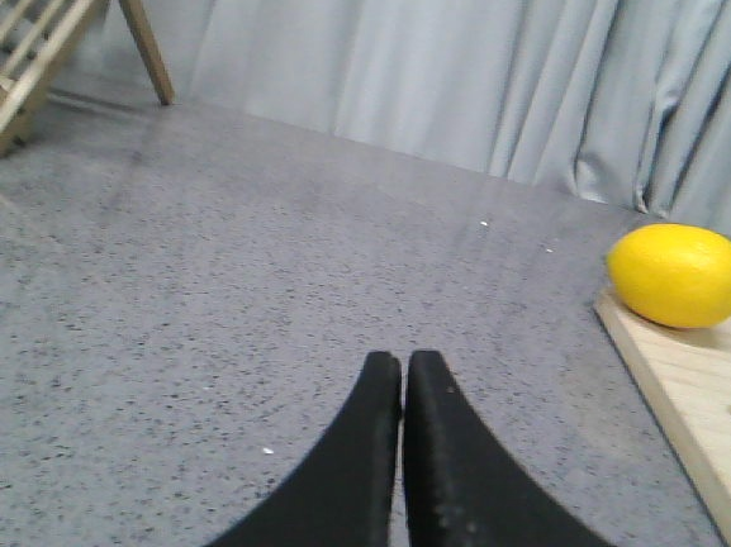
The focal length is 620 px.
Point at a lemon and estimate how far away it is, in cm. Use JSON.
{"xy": [680, 274], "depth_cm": 38.0}
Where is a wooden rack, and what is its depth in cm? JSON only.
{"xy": [57, 15], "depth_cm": 50.7}
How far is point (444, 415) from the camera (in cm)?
8.9
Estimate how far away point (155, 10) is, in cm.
72.4
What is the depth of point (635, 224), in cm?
72.0
